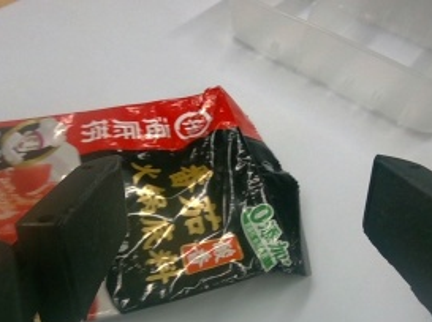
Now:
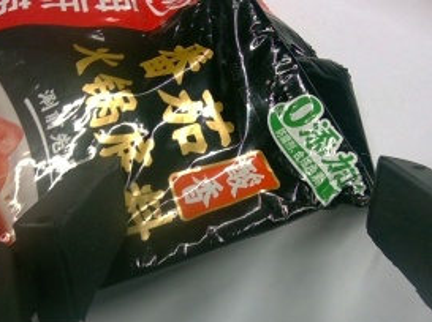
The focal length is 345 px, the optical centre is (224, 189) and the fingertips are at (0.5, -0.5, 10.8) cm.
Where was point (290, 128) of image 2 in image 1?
[253, 223]
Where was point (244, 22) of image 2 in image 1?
[234, 151]
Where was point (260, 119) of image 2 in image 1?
[237, 214]
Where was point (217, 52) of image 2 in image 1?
[215, 172]
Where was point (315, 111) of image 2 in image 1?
[268, 214]
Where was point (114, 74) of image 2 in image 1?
[154, 184]
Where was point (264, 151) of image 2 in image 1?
[237, 235]
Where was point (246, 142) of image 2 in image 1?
[227, 229]
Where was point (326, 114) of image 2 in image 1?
[275, 216]
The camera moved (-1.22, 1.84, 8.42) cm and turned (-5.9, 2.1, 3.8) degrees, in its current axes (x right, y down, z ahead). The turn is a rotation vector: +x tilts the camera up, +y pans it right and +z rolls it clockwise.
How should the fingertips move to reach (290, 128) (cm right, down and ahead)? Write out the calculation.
Match in image 1: (253, 223)
Lens distortion: small
With the camera's turn undone = (253, 223) rotated by (5.9, -2.1, -3.8) degrees = (241, 186)
Disparity in y = 186 - 128 = 58 px
Pixels from centre = 186 - 189 = -3 px
Depth = (focal length * move down - pixels from centre * move ahead) / disparity = (345 * 1.84 - (-3) * 8.42) / 58 = (634.8 - (-25.26)) / 58 = 660.06 / 58 = 11.4 cm
Right of the camera = (x - centre x) * depth / focal length = (290 - 224) * 11.4 / 345 = 2.2 cm
Down from the camera = (y - centre y) * depth / focal length = (128 - 189) * 11.4 / 345 = -2.0 cm
Offset = (right, down, depth) - fingertips = (2.2, -2.0, 11.4) - (0.5, -0.5, 10.8) = (1.7, -1.5, 0.6) cm
Would closing now pinch that exact spot? maybe
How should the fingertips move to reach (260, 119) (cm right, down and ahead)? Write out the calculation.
Match in image 1: (237, 214)
Lens distortion: small
With the camera's turn undone = (237, 214) rotated by (5.9, -2.1, -3.8) degrees = (225, 178)
Disparity in y = 178 - 119 = 59 px
Pixels from centre = 178 - 189 = -11 px
Depth = (focal length * move down - pixels from centre * move ahead) / disparity = (345 * 1.84 - (-11) * 8.42) / 59 = (634.8 - (-92.62)) / 59 = 727.42 / 59 = 12.3 cm
Right of the camera = (x - centre x) * depth / focal length = (260 - 224) * 12.3 / 345 = 1.3 cm
Down from the camera = (y - centre y) * depth / focal length = (119 - 189) * 12.3 / 345 = -2.5 cm
Offset = (right, down, depth) - fingertips = (1.3, -2.5, 12.3) - (0.5, -0.5, 10.8) = (0.8, -2.0, 1.5) cm
Would closing now pinch that exact spot? no
